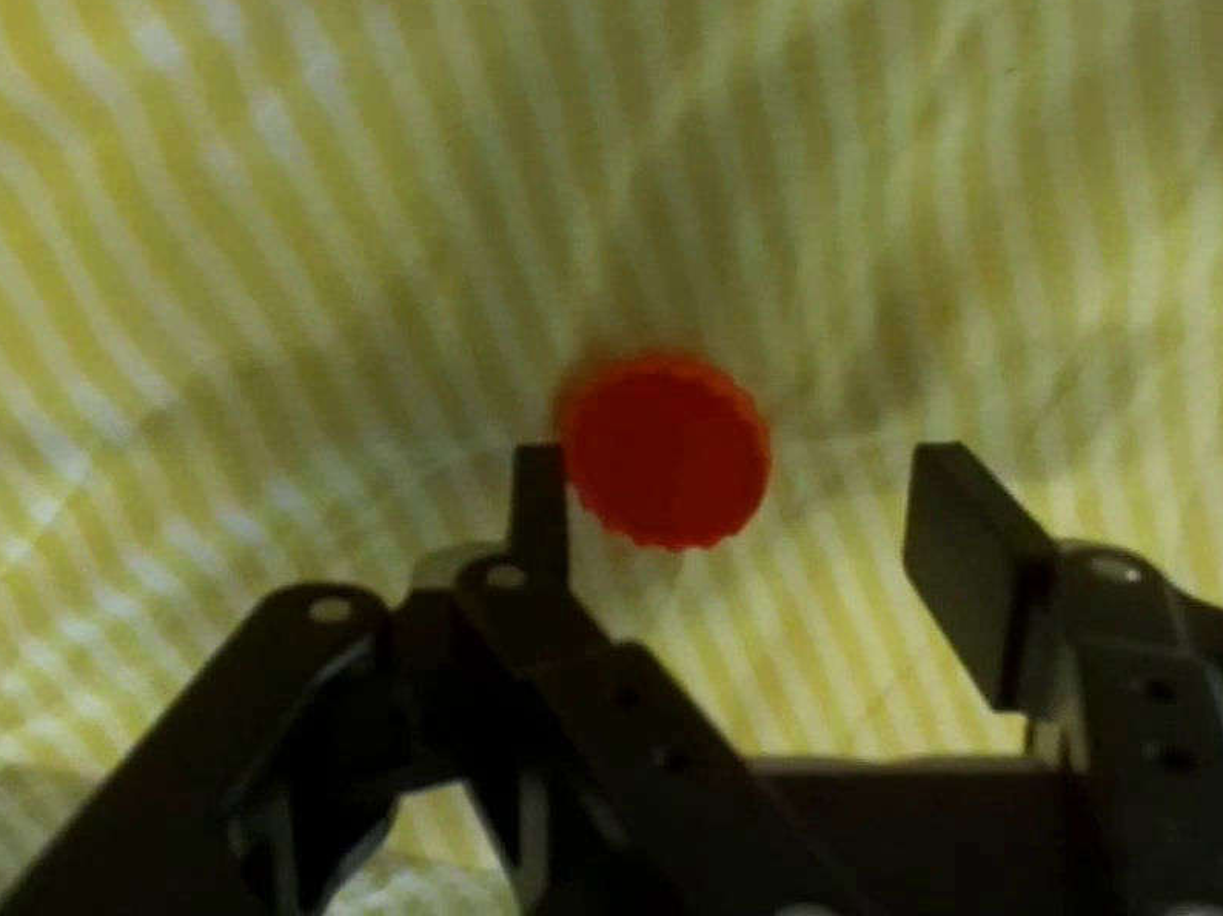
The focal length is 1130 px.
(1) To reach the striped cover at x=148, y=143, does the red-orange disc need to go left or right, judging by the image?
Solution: left
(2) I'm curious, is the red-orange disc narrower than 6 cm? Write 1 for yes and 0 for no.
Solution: 1
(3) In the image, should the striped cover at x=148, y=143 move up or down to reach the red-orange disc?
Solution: down
